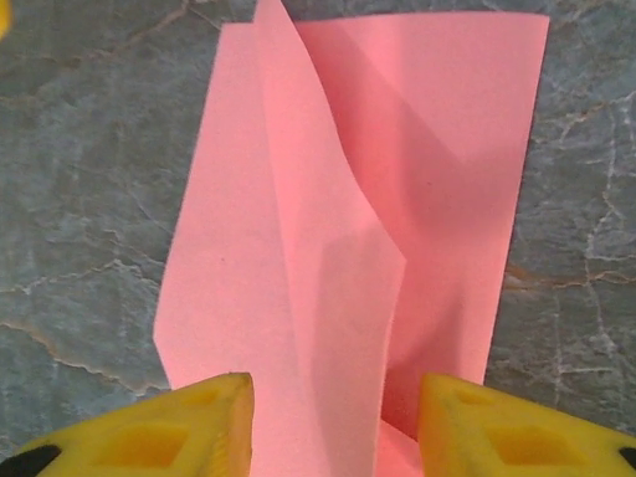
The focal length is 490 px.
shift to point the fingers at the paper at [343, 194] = 0.002 m to the right / 0.023 m up
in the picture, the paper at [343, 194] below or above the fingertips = above
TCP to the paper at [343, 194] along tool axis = 0.046 m
